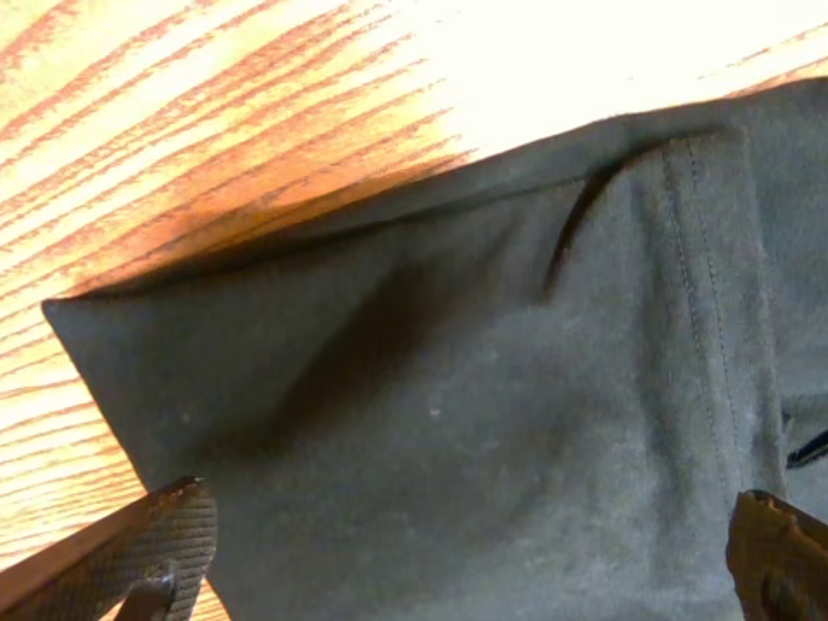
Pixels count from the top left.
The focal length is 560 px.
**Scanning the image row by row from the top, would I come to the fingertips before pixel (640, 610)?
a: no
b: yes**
b: yes

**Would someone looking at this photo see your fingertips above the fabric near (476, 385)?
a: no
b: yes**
a: no

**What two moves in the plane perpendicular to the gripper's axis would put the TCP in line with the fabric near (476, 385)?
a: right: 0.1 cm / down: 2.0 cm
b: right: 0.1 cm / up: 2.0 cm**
a: right: 0.1 cm / down: 2.0 cm

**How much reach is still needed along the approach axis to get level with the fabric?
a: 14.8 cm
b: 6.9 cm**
b: 6.9 cm

